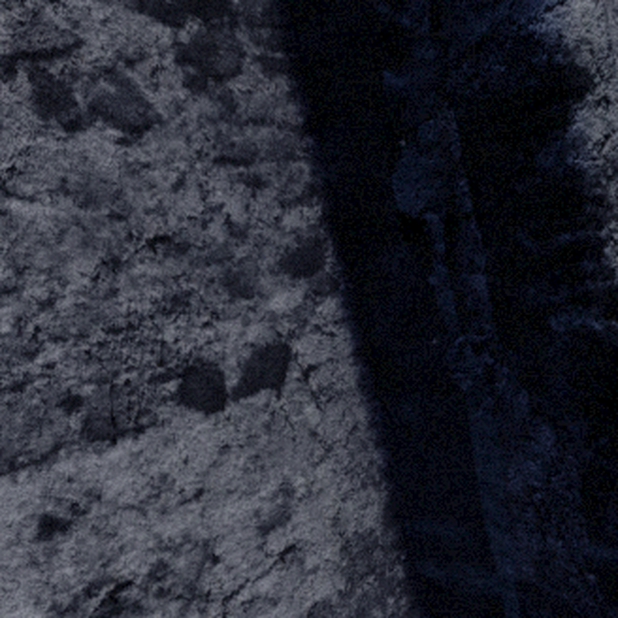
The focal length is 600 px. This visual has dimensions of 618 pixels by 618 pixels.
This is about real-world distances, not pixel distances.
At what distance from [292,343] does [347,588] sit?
0.93m

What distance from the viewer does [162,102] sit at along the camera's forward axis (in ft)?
6.28

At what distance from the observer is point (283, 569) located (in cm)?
194

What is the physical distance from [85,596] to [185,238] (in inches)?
41.8

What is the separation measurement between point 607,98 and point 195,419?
4.53 ft

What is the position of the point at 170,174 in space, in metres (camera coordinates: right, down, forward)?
(-0.40, -0.38, 1.89)

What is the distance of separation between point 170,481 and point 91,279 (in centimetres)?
61

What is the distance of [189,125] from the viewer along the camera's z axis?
1.96 metres

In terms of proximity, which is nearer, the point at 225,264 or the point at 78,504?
the point at 78,504

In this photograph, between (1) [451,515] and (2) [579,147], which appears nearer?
(2) [579,147]

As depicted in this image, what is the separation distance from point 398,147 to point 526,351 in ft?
2.49

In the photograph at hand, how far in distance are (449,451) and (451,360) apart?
1.13 feet

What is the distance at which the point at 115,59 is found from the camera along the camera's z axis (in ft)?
6.04

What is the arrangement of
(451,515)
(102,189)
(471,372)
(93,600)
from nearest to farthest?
(93,600) < (102,189) < (471,372) < (451,515)

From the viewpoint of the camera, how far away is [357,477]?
2194 mm

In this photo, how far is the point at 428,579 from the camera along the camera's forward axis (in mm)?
2312

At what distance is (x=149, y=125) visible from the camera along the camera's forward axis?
6.16 feet

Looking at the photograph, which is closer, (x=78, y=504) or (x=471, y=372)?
(x=78, y=504)

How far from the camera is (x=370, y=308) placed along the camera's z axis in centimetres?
225

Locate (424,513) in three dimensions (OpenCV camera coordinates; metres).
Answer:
(0.46, 0.81, 2.25)

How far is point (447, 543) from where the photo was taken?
2190 mm

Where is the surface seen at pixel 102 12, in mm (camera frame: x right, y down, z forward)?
(-556, -783, 1839)

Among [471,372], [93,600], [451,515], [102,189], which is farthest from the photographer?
[451,515]
